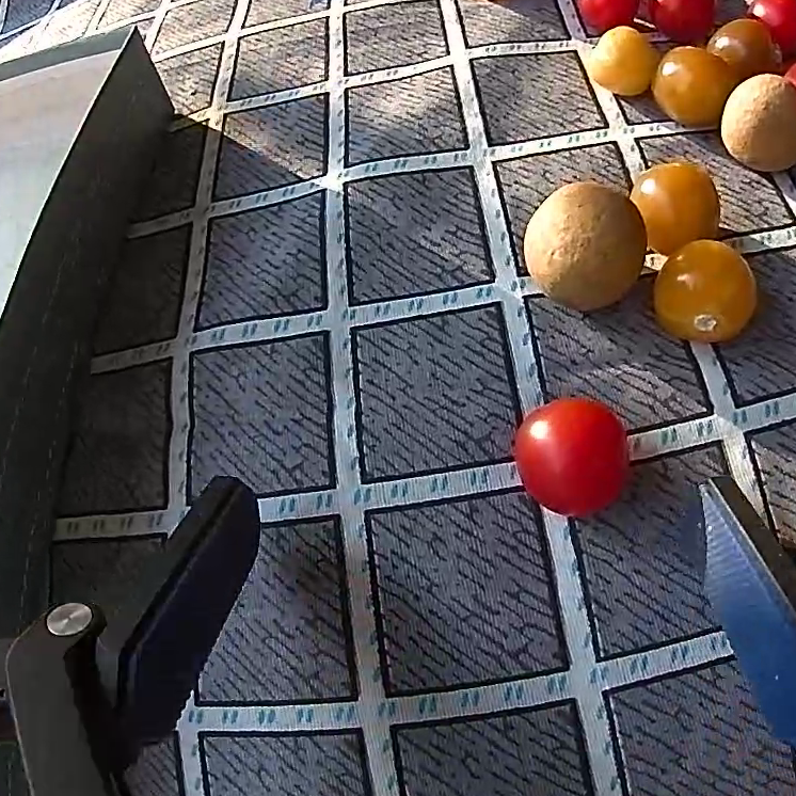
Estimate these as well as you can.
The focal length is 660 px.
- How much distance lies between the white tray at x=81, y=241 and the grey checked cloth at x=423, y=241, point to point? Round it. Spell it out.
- Nine centimetres
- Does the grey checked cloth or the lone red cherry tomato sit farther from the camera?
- The grey checked cloth
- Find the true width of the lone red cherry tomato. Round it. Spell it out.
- Two centimetres
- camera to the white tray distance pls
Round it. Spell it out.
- Fourteen centimetres
